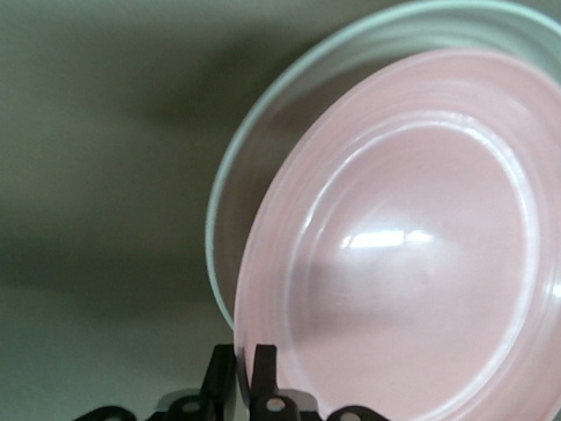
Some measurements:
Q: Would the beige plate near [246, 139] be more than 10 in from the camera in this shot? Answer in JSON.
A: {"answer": false}
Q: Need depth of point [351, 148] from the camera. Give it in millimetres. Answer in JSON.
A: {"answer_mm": 171}
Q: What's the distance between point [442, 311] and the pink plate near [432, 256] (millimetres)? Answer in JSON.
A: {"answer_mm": 30}
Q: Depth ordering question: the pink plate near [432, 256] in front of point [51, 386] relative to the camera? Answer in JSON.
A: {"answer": true}
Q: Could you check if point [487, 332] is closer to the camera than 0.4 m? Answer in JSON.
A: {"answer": true}
